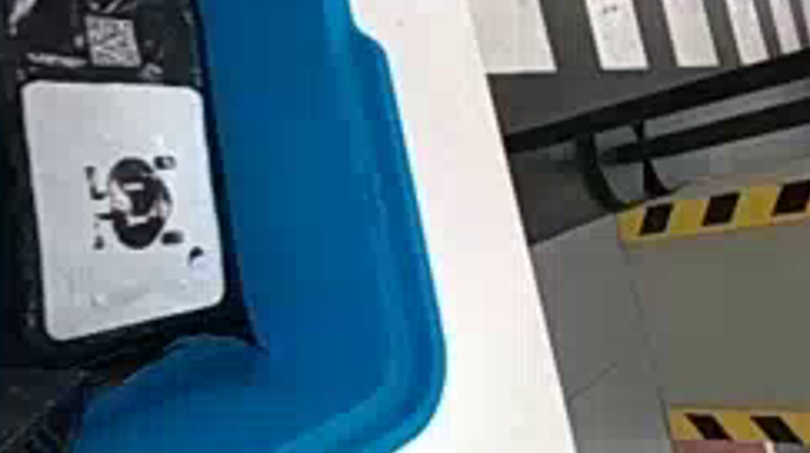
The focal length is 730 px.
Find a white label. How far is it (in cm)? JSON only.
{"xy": [121, 158], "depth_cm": 19.4}
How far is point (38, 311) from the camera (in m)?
0.173
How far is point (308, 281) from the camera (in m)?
0.228
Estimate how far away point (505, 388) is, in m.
0.372
